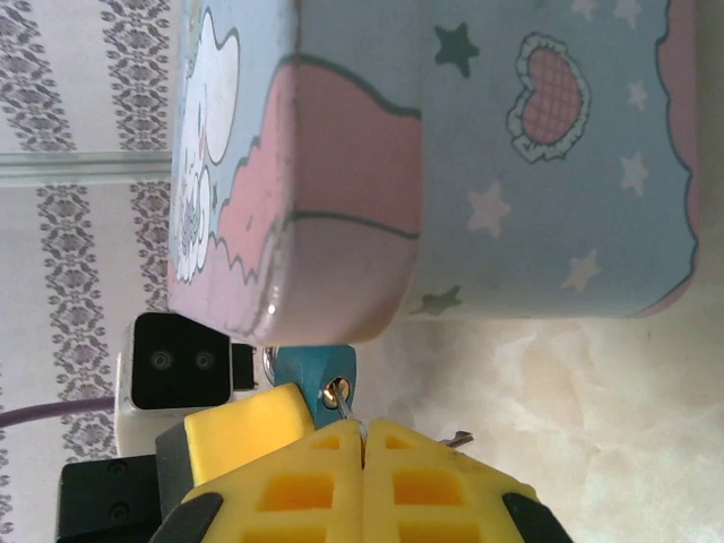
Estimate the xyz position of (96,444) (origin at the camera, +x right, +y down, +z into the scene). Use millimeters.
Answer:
(-386, 244, 640)

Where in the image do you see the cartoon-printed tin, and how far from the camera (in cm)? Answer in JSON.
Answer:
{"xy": [475, 170], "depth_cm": 6.5}

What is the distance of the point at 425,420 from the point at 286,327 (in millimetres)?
149

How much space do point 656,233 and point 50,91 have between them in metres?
0.710

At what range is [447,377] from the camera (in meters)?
0.178

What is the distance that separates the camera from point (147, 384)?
0.592 feet

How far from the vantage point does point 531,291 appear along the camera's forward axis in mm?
73

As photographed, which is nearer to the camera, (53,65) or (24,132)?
(53,65)

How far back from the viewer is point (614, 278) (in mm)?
76

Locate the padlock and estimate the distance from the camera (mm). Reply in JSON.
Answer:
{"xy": [311, 371], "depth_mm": 115}

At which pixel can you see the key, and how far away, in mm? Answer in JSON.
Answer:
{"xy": [345, 410], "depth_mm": 115}

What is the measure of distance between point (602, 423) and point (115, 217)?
79.0 centimetres

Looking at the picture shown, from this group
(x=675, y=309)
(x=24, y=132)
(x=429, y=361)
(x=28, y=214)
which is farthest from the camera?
(x=28, y=214)

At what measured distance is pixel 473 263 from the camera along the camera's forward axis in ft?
0.221

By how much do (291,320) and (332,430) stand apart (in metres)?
0.031

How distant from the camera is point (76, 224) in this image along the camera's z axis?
70.8 cm

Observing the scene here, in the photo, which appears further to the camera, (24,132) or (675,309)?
(24,132)

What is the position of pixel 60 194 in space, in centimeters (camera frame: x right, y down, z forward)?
(-48.6, -13.3, 70.9)

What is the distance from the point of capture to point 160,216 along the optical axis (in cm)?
76.4

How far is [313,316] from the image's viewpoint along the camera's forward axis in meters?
0.064
